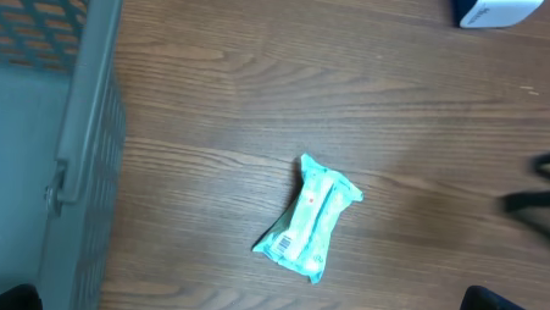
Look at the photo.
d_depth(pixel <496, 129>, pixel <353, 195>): 3.3 inches
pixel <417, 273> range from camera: 19.3 inches
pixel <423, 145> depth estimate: 20.4 inches
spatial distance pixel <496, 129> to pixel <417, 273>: 8.6 inches
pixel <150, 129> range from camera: 18.1 inches
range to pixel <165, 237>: 17.5 inches
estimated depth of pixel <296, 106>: 19.6 inches
